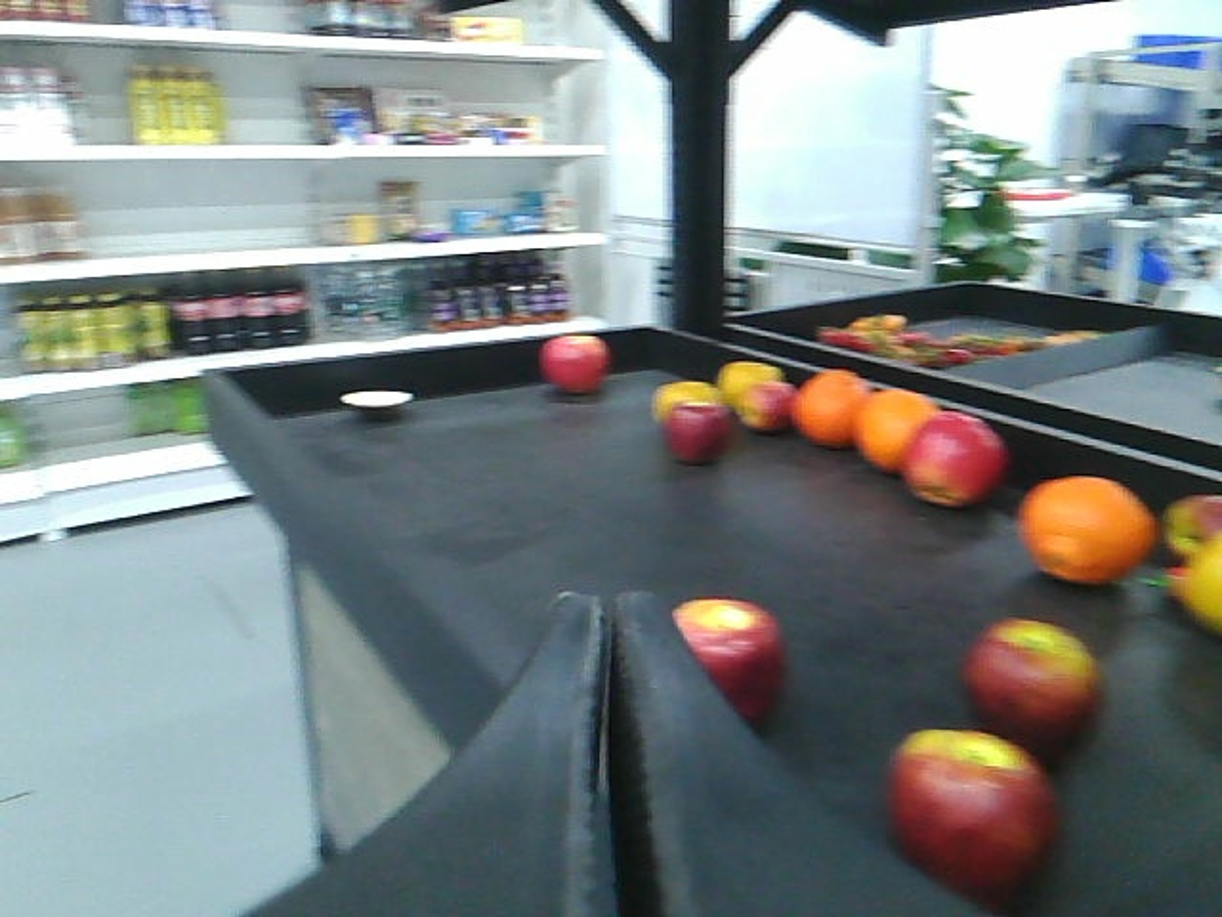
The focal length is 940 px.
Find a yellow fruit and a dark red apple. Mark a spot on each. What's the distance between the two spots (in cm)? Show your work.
Yellow fruit: pixel (690, 390), depth ≈ 119.5 cm
Dark red apple: pixel (957, 459), depth ≈ 95.5 cm
Offset across the image ≈ 26.0 cm
Depth offset = 119.5 − 95.5 = 24.0 cm
Distance = √(offset across the image² + depth offset²) = √(26.0² + 24.0²) = 35.4 cm
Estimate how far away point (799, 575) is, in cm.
83.2
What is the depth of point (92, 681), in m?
1.949
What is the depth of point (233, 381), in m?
1.235
